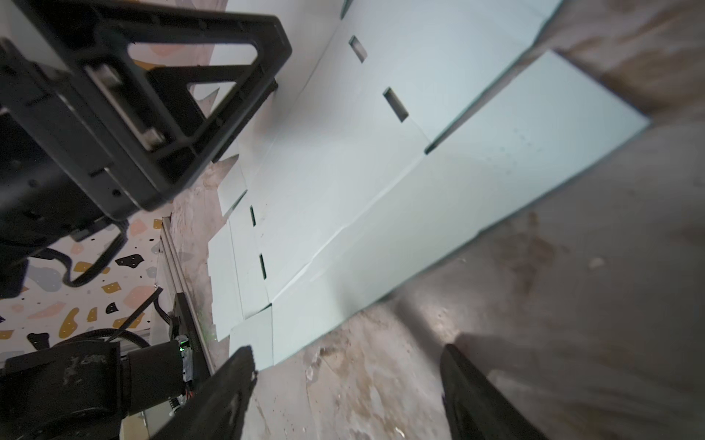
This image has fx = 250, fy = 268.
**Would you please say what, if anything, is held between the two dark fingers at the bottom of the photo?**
Nothing

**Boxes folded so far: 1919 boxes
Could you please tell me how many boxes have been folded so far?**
So far, 1919 boxes have been folded.

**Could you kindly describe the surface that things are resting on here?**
A shiny, brownish-grey mottled tabletop

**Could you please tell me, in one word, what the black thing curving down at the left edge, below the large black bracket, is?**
Cable

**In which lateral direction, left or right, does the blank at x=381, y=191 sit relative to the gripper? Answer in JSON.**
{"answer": "right"}

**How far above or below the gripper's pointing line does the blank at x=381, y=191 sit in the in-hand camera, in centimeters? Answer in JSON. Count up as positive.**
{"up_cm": 4.5}

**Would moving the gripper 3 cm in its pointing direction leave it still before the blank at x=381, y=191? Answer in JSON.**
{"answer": true}

